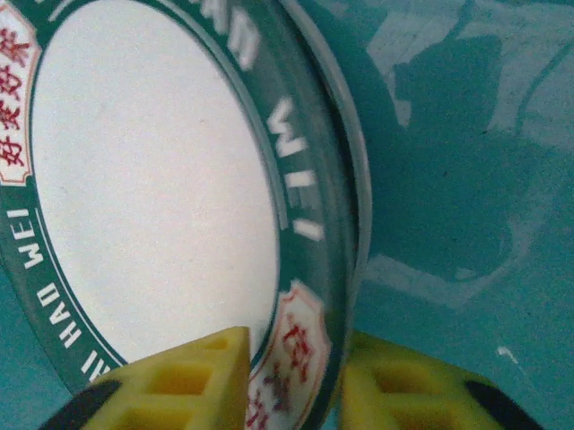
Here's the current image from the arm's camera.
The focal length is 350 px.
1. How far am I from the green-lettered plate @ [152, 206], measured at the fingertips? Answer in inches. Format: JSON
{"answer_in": 2.7}
